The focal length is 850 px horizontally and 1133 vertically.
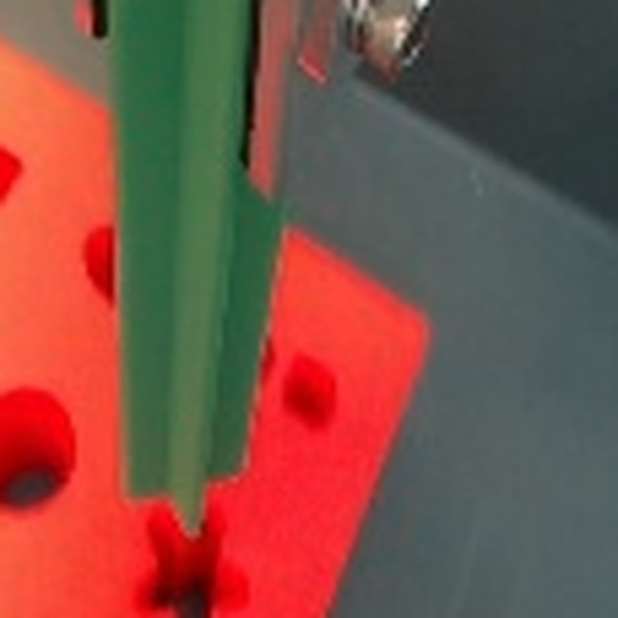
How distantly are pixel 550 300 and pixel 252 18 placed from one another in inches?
12.66

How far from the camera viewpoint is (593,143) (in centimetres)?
42.9

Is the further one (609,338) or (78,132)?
(609,338)

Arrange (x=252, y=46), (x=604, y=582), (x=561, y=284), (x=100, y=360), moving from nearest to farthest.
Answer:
(x=252, y=46) → (x=100, y=360) → (x=604, y=582) → (x=561, y=284)

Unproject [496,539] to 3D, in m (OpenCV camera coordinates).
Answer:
(0.073, 0.069, 0.361)

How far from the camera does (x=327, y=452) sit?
1.003 feet

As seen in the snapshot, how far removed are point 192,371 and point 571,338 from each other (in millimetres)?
274

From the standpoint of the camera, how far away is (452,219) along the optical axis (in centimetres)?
42.9

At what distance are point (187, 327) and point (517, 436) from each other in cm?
24.2

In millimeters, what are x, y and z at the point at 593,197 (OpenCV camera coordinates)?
(137, -42, 441)

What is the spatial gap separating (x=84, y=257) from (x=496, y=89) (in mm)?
220

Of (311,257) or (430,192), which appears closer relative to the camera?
(311,257)

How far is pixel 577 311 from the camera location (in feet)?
1.38

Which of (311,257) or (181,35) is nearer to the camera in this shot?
(181,35)

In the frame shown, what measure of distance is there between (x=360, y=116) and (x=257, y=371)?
0.896 ft

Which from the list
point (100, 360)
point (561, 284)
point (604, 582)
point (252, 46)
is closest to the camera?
point (252, 46)

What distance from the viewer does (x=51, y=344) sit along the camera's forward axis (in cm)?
29.9

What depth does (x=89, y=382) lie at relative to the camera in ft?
0.97

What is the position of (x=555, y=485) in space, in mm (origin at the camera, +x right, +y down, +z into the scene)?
(100, 54, 378)

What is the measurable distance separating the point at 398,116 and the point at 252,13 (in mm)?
338

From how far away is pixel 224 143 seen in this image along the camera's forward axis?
0.445 ft

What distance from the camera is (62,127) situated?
13.50 inches

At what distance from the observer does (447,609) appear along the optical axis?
344mm
